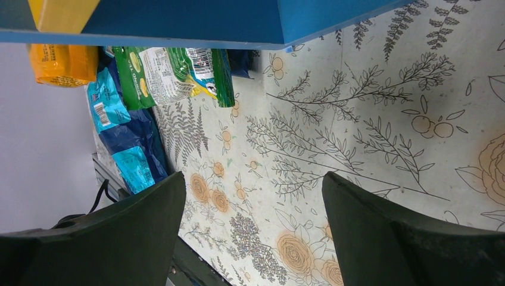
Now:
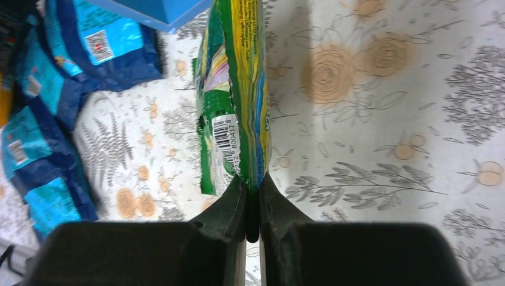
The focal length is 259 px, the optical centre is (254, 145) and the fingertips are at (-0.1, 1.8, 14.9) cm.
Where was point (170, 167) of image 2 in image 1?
[249, 178]
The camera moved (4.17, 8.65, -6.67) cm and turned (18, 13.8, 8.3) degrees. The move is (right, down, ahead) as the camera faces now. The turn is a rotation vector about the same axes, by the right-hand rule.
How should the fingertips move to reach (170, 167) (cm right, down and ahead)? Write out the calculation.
Same point in image 1: (249, 178)
Lens distortion: small
With the camera's turn undone = (249, 178) rotated by (-18, -13.8, -8.3) degrees = (193, 276)
Parallax in y = 276 - 167 = 109 px
Pixels from centre = 276 - 145 = 131 px
Depth = (focal length · move down - pixels from centre · move ahead) / parallax = (259 · 8.65 - 131 · (-6.67)) / 109 = (2240.35 - (-873.77)) / 109 = 3114.12 / 109 = 28.6 cm
Right of the camera ≈ -9.4 cm
Down from the camera ≈ 2.3 cm
From the fingertips = (right, down, depth) - fingertips = (-9.4, 2.3, 28.6) - (-0.1, 1.8, 14.9) = (-9.3, 0.5, 13.7) cm
Between the fingers? no
